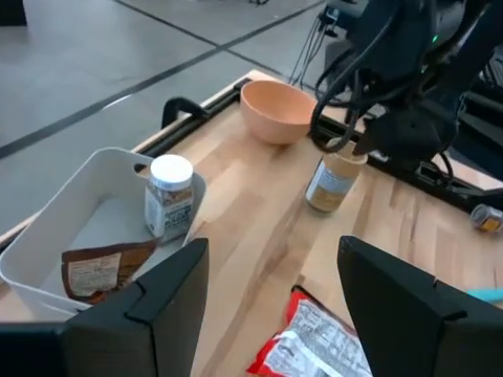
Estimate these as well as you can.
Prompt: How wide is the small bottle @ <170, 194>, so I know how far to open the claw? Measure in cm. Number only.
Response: 5.2

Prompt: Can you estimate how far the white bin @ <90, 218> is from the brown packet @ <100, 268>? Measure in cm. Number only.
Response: 16.1

